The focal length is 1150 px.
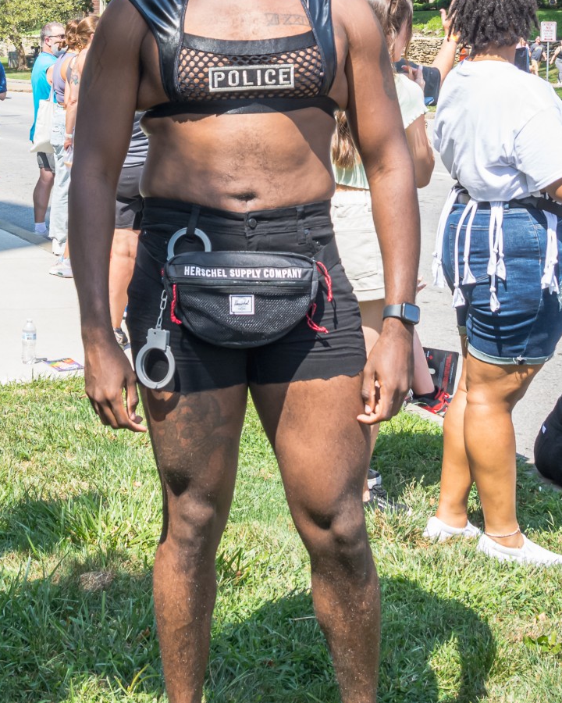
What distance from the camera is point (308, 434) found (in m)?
2.62

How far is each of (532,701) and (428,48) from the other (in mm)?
41973

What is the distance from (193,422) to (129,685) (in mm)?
1050

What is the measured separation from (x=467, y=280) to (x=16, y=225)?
27.8 ft

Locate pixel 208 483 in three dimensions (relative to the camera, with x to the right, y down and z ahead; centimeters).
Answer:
(-17, 30, 267)

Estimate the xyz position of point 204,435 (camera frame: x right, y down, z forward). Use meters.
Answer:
(-0.17, 0.19, 2.63)

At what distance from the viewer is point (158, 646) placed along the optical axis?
3.37 meters

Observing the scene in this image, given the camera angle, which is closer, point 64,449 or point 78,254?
point 78,254

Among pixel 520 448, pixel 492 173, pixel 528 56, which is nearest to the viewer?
pixel 492 173

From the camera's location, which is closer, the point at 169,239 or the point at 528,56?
the point at 169,239

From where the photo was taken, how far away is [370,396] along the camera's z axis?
2637 mm

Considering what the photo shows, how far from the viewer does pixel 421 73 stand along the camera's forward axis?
5.58 metres

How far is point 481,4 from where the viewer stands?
4.08m

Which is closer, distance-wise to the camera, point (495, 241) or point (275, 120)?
point (275, 120)

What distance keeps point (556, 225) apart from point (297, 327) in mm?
1783

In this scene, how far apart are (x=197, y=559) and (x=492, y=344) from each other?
176 cm

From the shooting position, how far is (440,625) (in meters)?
3.65

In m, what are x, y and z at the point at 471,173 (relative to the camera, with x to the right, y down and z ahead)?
(0.67, -0.63, 4.07)

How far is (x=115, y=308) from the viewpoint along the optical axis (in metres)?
6.44

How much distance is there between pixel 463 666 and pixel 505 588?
1.96ft

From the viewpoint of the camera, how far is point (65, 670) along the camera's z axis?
332cm

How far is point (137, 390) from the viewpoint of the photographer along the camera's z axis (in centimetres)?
263

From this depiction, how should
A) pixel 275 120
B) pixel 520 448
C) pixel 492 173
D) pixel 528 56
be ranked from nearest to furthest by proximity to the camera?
pixel 275 120, pixel 492 173, pixel 528 56, pixel 520 448
